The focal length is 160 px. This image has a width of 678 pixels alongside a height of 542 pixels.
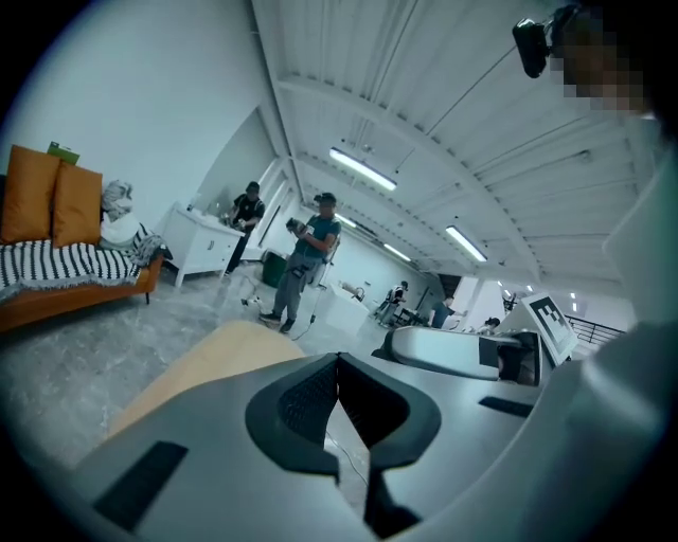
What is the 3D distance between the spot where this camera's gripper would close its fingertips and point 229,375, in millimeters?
638

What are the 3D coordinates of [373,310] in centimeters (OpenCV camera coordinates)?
(113.3, 120.4, 488.3)

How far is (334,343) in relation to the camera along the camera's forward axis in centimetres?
225.0

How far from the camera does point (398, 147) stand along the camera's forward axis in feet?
5.846

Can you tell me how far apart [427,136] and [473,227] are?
6.484 feet

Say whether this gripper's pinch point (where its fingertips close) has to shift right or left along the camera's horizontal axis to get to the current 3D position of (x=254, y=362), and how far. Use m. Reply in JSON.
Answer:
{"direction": "left", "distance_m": 0.375}

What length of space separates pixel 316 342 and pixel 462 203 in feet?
10.188

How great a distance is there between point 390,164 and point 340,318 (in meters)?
2.810

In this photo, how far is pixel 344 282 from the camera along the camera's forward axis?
187.26 inches

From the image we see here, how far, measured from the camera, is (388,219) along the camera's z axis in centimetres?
411.7

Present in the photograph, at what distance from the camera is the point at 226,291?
193.3cm

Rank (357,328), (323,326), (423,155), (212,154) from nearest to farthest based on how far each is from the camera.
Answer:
1. (212,154)
2. (423,155)
3. (323,326)
4. (357,328)

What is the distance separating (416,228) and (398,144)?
2.087 m

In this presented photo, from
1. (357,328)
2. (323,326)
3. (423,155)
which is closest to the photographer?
(423,155)

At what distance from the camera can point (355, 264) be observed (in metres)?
4.712

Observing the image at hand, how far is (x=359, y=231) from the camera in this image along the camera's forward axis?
4.583 metres

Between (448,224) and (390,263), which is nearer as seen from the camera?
(448,224)

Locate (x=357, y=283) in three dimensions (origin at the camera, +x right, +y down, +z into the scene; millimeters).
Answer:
(605, 317, 4779)

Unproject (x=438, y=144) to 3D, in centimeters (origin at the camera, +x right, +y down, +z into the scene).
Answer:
(117.2, -150.3, 136.8)

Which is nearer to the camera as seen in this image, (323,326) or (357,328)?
(323,326)

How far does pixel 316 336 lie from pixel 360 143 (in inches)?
118.05

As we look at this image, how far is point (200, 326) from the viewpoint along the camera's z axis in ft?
3.600

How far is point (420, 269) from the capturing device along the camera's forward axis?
4.767m

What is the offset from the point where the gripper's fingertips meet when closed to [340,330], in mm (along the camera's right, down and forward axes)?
(48, 1029, 2742)

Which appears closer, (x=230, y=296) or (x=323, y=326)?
(x=230, y=296)

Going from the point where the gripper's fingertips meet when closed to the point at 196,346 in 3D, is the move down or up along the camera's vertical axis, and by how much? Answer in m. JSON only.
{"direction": "down", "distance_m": 0.245}

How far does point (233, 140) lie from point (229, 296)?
2.160 meters
